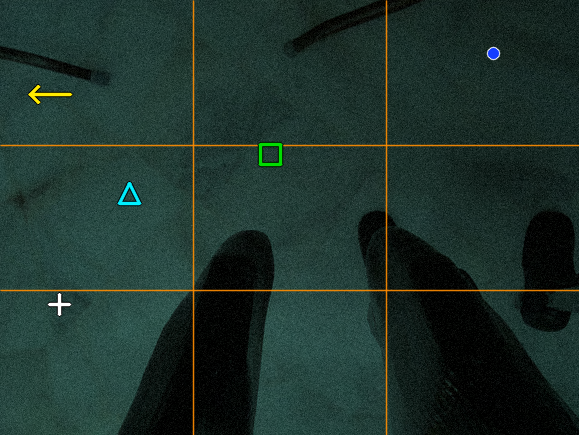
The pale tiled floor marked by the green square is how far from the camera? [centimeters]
~68.2 cm
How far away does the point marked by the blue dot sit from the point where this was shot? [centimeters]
~61.9 cm
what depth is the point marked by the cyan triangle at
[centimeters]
~73.3 cm
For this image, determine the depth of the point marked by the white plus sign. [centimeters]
~76.9 cm
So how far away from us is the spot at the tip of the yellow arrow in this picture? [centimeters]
~77.1 cm
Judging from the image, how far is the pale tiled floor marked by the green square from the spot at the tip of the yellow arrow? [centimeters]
~53.7 cm
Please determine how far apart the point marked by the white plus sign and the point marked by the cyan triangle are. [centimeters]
~28.6 cm
